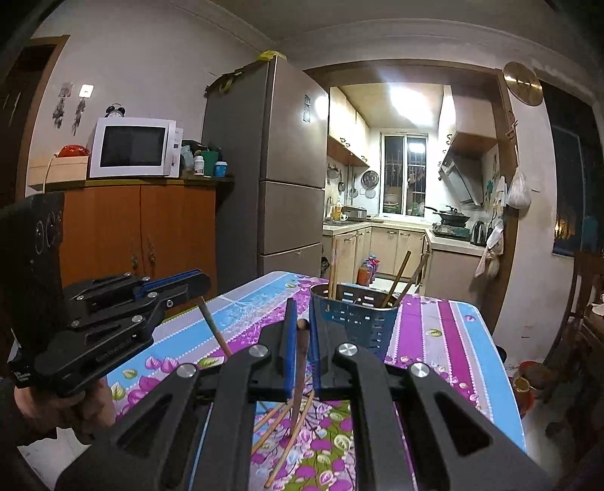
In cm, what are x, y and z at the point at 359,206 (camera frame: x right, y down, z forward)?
(89.6, -69.8, 359.8)

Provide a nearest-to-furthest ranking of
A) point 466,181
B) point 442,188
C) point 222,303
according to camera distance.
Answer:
1. point 222,303
2. point 466,181
3. point 442,188

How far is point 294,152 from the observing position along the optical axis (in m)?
1.127

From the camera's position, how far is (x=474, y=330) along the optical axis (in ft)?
1.517

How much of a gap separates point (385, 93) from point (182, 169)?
2.306 meters

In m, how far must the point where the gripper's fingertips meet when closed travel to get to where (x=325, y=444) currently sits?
0.231

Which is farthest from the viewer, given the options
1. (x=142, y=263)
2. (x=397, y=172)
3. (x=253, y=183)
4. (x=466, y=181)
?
(x=397, y=172)

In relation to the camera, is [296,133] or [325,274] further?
[325,274]

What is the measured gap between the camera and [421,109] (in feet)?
7.311

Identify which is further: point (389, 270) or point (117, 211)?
point (389, 270)

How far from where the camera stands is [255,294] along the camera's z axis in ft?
2.288

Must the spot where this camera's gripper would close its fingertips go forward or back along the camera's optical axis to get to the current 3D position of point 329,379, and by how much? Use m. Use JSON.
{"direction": "back", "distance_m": 0.060}

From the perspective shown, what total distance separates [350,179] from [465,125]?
2.397m

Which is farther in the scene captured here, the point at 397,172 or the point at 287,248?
the point at 397,172

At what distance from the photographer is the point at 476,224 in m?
1.542

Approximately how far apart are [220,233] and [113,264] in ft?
2.121

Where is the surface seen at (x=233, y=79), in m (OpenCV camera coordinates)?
(-0.414, -1.006, 1.053)

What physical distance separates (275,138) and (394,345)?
0.972 metres

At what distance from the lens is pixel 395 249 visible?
3025 mm

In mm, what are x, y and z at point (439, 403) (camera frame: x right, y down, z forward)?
(43, 48, 51)

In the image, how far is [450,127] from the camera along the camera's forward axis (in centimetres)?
147.4

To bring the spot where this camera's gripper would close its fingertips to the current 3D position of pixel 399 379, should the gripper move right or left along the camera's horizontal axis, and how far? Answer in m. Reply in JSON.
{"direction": "right", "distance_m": 0.033}

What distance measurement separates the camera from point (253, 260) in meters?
1.113

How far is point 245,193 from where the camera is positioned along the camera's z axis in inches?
42.77

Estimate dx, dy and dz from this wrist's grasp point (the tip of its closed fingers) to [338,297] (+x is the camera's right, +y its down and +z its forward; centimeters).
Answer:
(6.5, 5.2, 29.4)

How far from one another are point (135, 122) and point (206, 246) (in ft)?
2.216

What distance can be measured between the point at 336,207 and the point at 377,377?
318.0 centimetres
